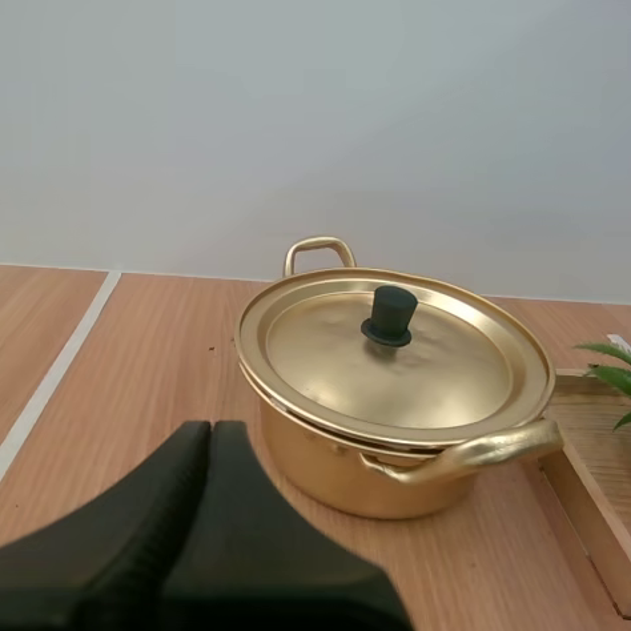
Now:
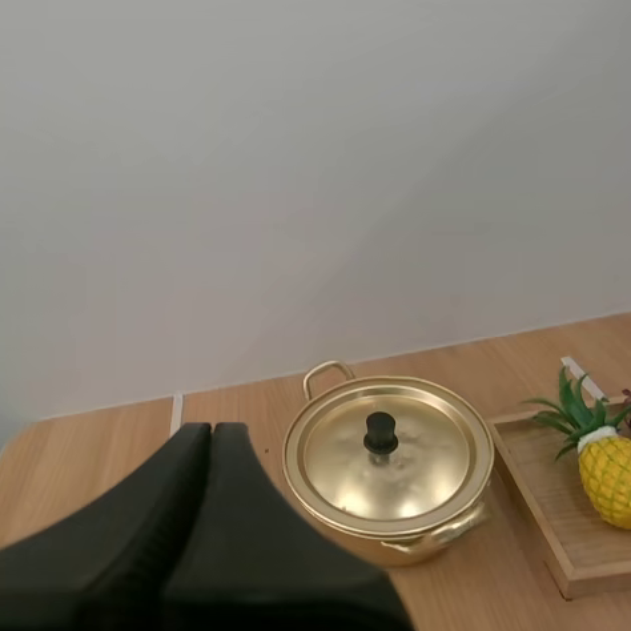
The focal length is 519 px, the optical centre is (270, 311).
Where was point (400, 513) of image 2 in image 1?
[401, 419]
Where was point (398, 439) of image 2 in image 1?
[412, 335]
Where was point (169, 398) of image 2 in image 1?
[103, 273]
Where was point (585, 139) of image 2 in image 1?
out of view
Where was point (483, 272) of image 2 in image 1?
[539, 204]
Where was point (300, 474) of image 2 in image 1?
[259, 350]
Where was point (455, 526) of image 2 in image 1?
[499, 440]
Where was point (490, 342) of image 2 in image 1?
[519, 303]
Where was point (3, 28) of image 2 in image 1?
out of view
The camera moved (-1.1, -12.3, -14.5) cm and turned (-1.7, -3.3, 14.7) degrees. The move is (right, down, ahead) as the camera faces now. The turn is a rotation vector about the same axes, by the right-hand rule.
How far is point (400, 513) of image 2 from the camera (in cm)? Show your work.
Same point in image 1: (401, 419)
Lens distortion: small
Corrected for the turn = (401, 419) rotated by (1.7, 3.3, -14.7) degrees = (454, 364)
Disparity in y = 364 − 513 = -149 px
Pixels from centre = 364 − 311 = 53 px
Depth = (focal length × move down − pixels from centre × move ahead) / disparity = (519 × (-12.3) − 53 × (-14.5)) / (-149) = (-6383.7 − (-768.5)) / (-149) = -5615.2 / (-149) = 37.7 cm
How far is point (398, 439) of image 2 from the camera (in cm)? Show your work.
Same point in image 1: (412, 335)
Lens distortion: small
Corrected for the turn = (412, 335) rotated by (1.7, 3.3, -14.7) degrees = (444, 279)
Disparity in y = 279 − 439 = -160 px
Pixels from centre = 279 − 311 = -32 px
Depth = (focal length × move down − pixels from centre × move ahead) / disparity = (519 × (-12.3) − (-32) × (-14.5)) / (-160) = (-6383.7 − 464) / (-160) = -6847.7 / (-160) = 42.8 cm
